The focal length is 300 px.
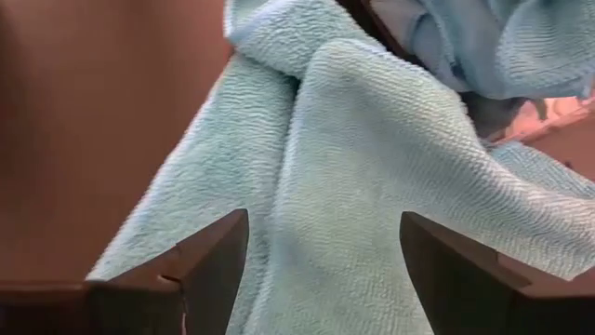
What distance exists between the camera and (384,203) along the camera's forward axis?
0.479ft

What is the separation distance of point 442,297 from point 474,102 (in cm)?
13.2

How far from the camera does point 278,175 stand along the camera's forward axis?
149mm

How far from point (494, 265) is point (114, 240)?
14.0cm

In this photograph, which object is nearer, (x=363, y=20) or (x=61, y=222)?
(x=61, y=222)

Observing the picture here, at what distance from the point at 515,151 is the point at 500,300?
125 millimetres

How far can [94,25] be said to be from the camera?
0.167m

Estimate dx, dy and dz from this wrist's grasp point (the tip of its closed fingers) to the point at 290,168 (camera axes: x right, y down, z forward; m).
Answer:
(-0.014, -0.019, 0.038)

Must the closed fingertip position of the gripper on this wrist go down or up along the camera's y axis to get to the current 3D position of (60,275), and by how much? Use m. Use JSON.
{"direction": "down", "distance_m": 0.026}

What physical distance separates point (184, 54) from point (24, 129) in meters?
0.085

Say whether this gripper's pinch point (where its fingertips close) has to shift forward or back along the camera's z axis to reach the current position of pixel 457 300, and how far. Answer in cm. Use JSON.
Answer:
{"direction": "back", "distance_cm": 3.5}

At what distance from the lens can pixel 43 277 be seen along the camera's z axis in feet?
0.406

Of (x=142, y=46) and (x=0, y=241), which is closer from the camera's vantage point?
(x=0, y=241)

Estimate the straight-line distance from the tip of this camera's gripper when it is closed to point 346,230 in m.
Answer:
0.037

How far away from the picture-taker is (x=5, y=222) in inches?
5.09

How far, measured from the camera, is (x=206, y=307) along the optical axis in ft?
0.225

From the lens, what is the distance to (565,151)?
0.174 meters

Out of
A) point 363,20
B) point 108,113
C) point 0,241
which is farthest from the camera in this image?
point 363,20

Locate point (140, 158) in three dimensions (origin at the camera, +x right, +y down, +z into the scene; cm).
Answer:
(-7.6, -0.6, 14.5)

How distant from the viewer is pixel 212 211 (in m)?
0.141

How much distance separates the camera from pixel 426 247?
3.46 inches

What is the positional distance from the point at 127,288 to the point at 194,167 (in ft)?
0.355

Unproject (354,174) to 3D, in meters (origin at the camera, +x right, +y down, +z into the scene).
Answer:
(0.027, 0.002, 0.148)

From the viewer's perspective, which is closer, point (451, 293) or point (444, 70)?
point (451, 293)

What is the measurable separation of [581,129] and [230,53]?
0.214 meters

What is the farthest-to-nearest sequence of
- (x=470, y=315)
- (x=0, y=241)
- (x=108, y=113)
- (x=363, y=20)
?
(x=363, y=20), (x=108, y=113), (x=0, y=241), (x=470, y=315)

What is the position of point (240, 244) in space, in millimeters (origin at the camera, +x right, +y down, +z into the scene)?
(-18, 22, 91)
